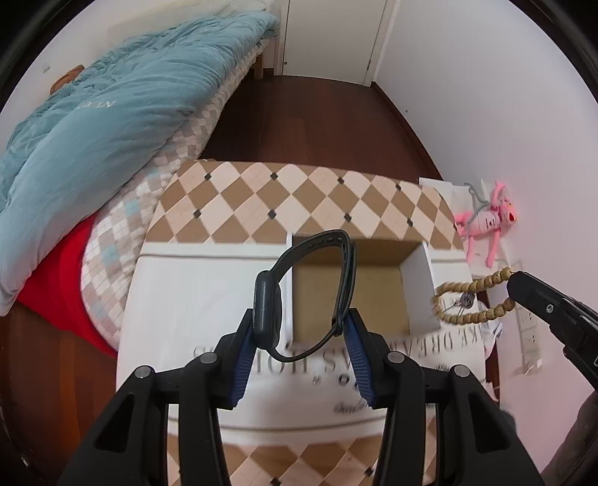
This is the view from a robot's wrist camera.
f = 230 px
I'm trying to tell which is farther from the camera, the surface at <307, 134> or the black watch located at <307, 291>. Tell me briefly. It's the surface at <307, 134>.
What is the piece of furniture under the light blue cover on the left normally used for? Sleeping on
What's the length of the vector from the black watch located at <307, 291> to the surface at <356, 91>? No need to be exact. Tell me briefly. 210 cm or so.
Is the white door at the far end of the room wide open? No, the white door is closed.
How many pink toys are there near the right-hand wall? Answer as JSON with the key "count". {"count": 1}
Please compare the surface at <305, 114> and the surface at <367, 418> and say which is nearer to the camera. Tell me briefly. The surface at <367, 418> sits closer.
